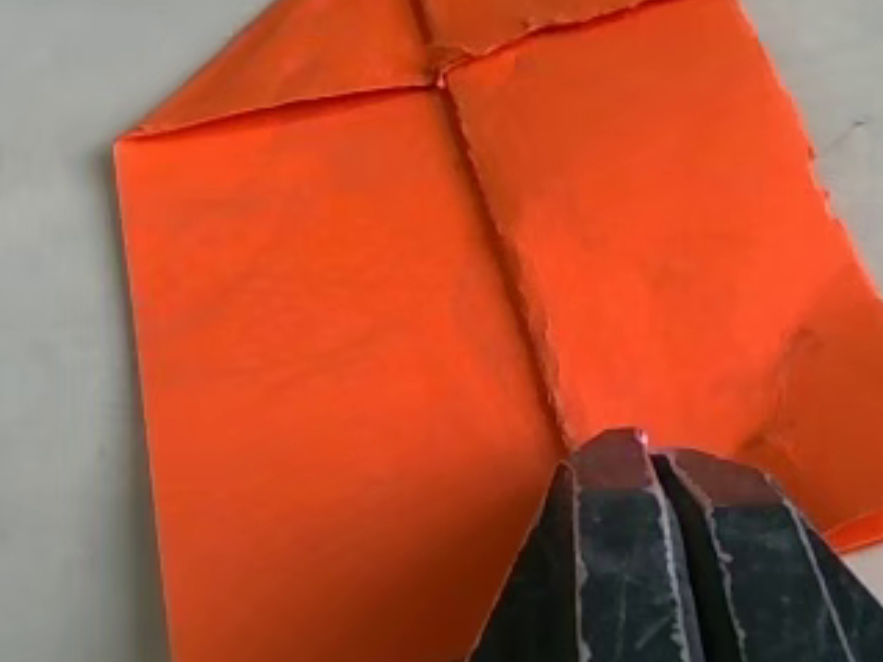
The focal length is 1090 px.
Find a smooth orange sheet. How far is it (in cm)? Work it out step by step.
Pixel: (485, 211)
Opposite edges: (152, 471), (793, 108)
Size in the image = √((793 − 152)² + (471 − 108)²) = 737 px
Physical size ≈ 8.7 cm
Depth = focal length × physical size / size in the image = 1090 × 8.7 / 737 = 12.9 cm
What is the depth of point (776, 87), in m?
0.14
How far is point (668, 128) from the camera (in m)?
0.13
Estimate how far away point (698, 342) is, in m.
0.12
